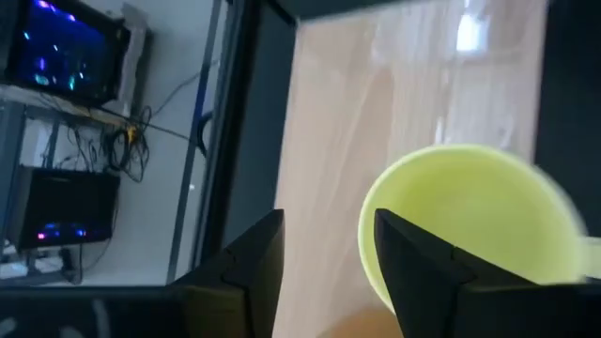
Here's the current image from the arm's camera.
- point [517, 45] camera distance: 212 millimetres
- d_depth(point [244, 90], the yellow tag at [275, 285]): not in frame
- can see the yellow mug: true
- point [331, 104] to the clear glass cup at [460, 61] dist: not in frame
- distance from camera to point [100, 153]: 2108 millimetres
